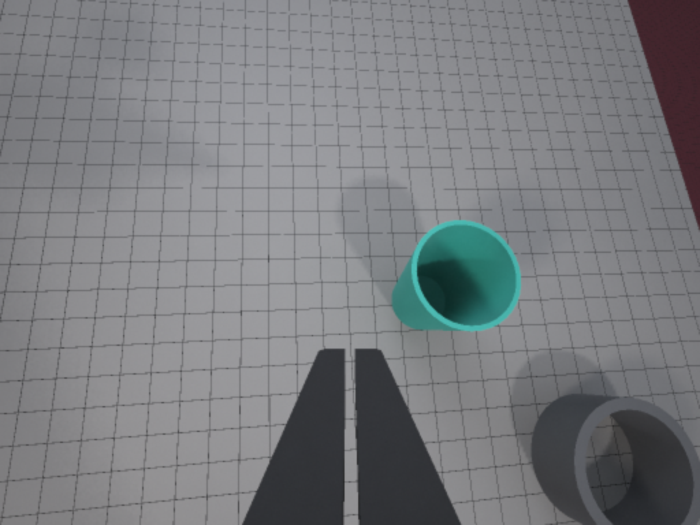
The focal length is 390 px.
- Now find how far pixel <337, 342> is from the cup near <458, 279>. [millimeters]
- Best guess: 103 millimeters.
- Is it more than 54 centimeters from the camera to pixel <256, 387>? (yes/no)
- no
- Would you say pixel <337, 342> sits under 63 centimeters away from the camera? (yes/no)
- yes
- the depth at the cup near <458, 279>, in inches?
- About 11.3 inches.
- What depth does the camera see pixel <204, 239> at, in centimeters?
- I'd say 30.4 centimeters.
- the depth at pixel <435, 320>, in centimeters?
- Pixel <435, 320> sits about 22.1 centimeters away.
